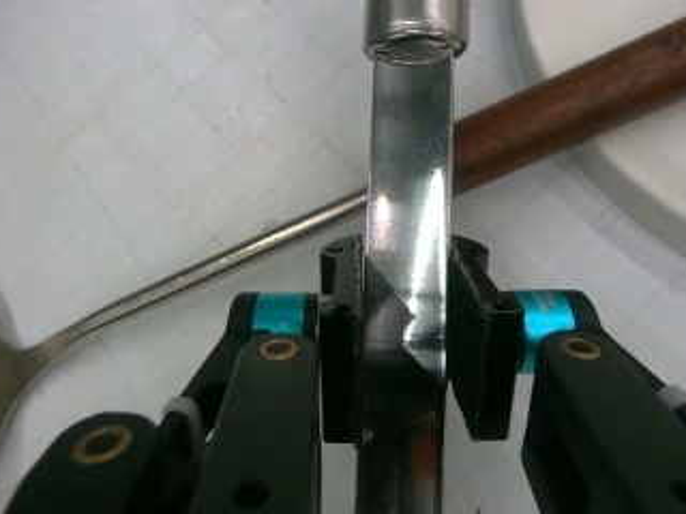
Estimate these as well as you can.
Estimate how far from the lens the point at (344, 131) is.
0.150 m.

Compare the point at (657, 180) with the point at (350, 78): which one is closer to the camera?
The point at (657, 180).

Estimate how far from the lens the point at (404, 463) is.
0.078 m.

